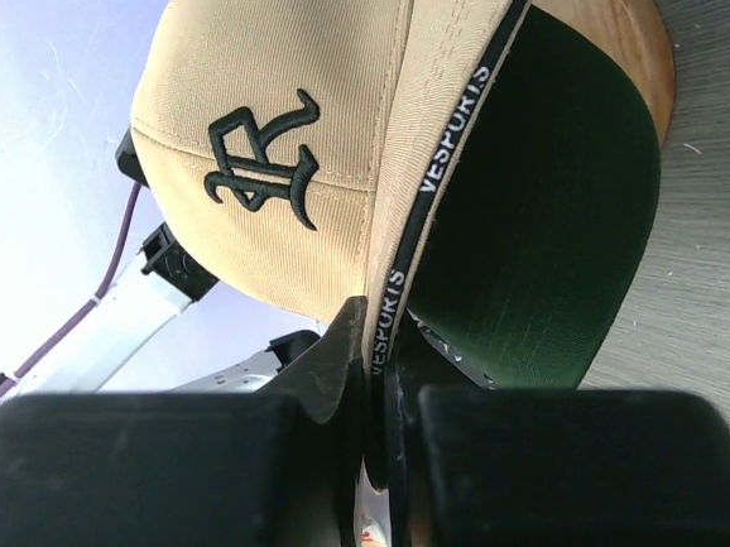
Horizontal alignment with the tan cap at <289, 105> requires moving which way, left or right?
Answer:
Left
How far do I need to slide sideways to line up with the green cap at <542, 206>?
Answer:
Right 5.0cm
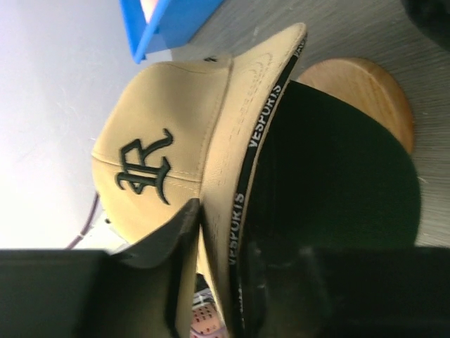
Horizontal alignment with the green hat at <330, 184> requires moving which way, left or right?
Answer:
Right
